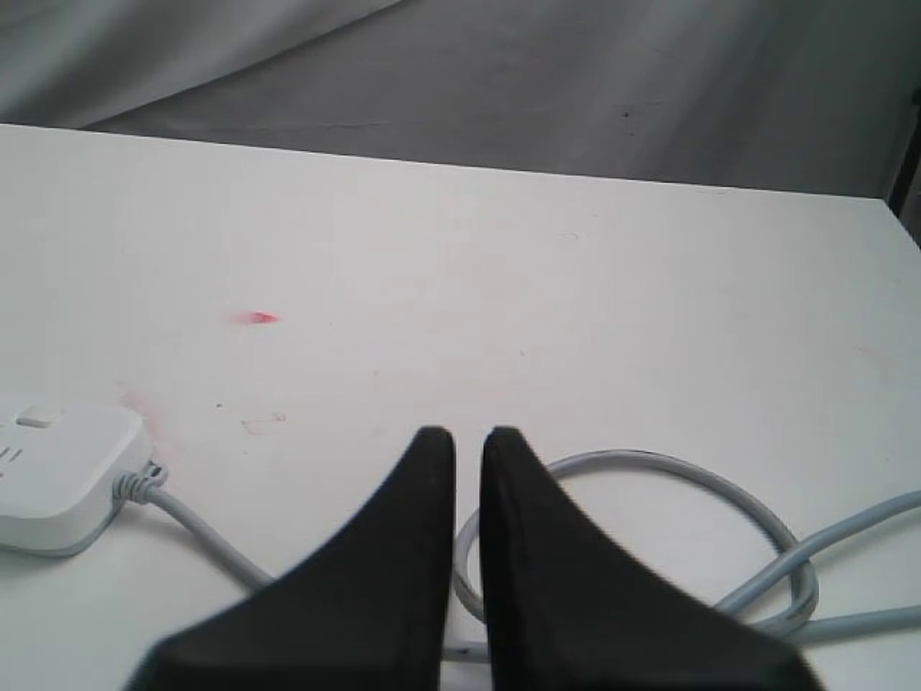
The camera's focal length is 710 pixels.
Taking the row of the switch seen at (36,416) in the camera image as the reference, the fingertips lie below it.
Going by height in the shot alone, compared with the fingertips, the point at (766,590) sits lower.
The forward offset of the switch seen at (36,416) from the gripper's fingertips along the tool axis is 20 cm.
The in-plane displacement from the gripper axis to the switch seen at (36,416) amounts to 20 cm to the left and 9 cm down.
